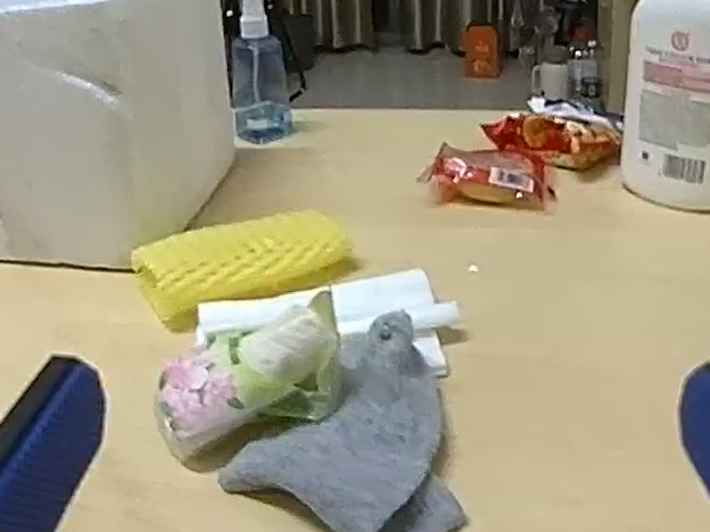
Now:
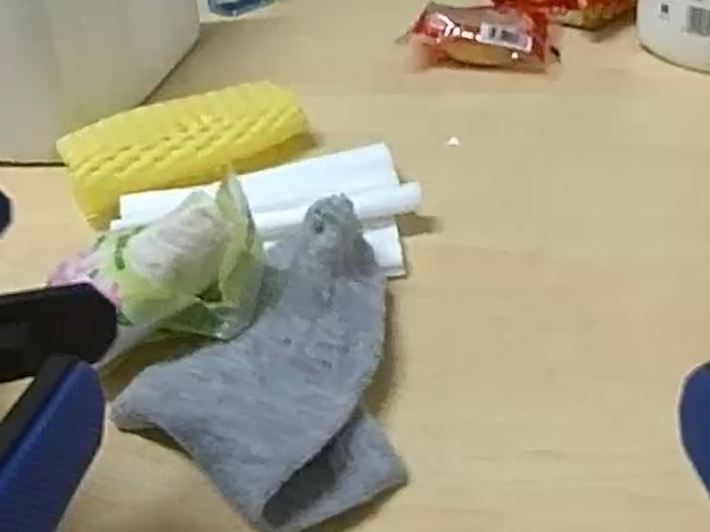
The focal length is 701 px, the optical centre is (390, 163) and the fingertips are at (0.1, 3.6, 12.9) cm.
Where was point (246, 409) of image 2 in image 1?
[344, 471]
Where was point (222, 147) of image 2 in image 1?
[285, 267]
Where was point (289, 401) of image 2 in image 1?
[376, 466]
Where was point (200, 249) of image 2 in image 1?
[306, 350]
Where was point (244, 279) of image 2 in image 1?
[332, 374]
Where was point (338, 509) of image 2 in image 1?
out of view
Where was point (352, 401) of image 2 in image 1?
[424, 465]
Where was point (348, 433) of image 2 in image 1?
[423, 488]
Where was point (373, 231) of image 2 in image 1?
[419, 340]
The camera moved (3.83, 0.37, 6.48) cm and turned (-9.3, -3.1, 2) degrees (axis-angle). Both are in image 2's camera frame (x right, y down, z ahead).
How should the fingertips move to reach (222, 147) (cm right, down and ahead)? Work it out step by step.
Match in image 1: (285, 267)
Lens distortion: small
Corrected for the turn = (285, 267) rotated by (9.3, 3.1, -2) degrees = (326, 155)
Disparity in x = 326 − 222 = 104 px
Pixels from centre = 326 − 390 = -64 px
Depth = (focal length × move right − pixels from centre × move ahead) / disparity = (701 × 3.83 − (-64) × 6.48) / 104 = (2684.83 − (-414.72)) / 104 = 3099.55 / 104 = 29.8 cm
Right of the camera ≈ -7.3 cm
Down from the camera ≈ -0.7 cm
Offset = (right, down, depth) − fingertips = (-7.3, -0.7, 29.8) − (0.1, 3.6, 12.9) = (-7.4, -4.3, 16.9) cm
Would closing now pinch that exact spot? no
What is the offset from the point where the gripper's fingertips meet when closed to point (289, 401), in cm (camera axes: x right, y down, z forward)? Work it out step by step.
Match in image 1: (376, 466)
Lens distortion: large, but it has little effect on this depth
Corrected for the turn = (376, 466) rotated by (9.3, 3.1, -2) degrees = (422, 339)
Disparity in x = 422 − 289 = 133 px
Pixels from centre = 422 − 390 = 32 px
Depth = (focal length × move right − pixels from centre × move ahead) / disparity = (701 × 3.83 − 32 × 6.48) / 133 = (2684.83 − 207.36) / 133 = 2477.47 / 133 = 18.6 cm
Right of the camera ≈ -2.8 cm
Down from the camera ≈ 6.7 cm
Offset = (right, down, depth) − fingertips = (-2.8, 6.7, 18.6) − (0.1, 3.6, 12.9) = (-2.9, 3.1, 5.7) cm
Would closing now pinch that exact spot? no
